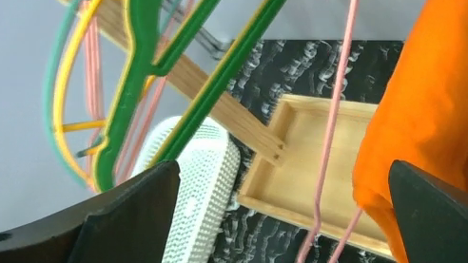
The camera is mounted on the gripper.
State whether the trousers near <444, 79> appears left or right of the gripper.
Right.
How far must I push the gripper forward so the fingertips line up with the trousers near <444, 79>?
13.1 cm.
